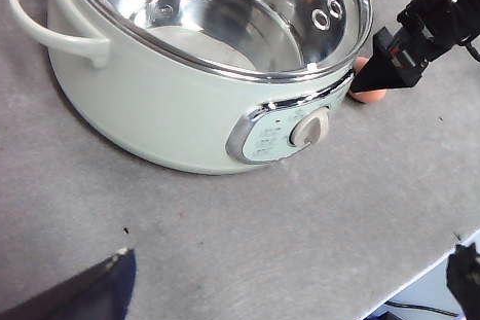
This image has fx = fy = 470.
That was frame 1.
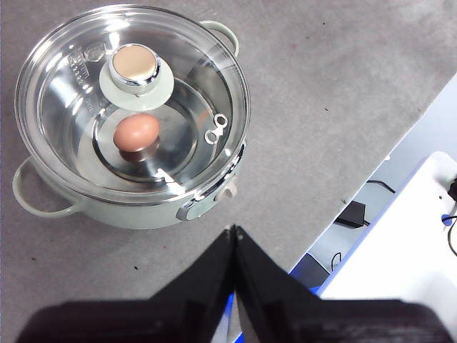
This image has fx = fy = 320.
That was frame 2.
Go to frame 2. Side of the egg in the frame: left.
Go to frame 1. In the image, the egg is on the right.
